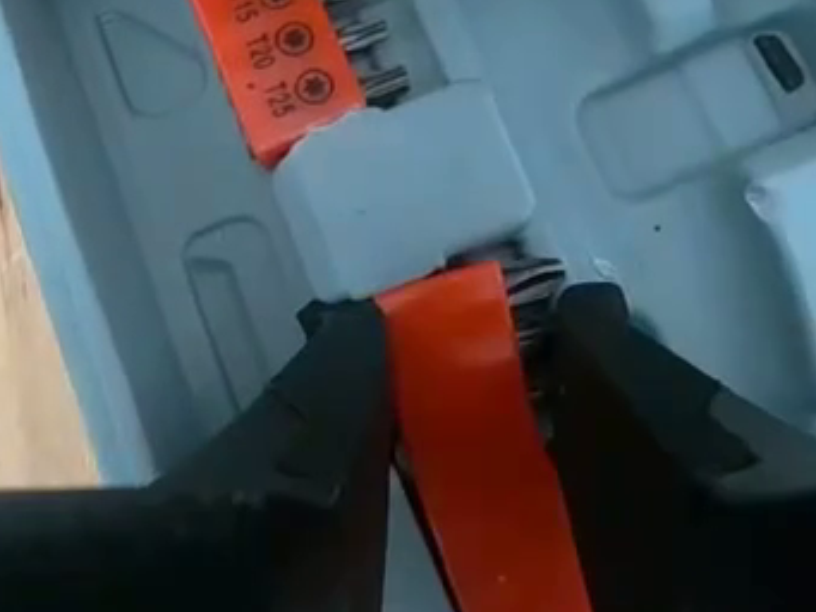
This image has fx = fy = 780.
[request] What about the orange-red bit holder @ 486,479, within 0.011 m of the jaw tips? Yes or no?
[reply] No
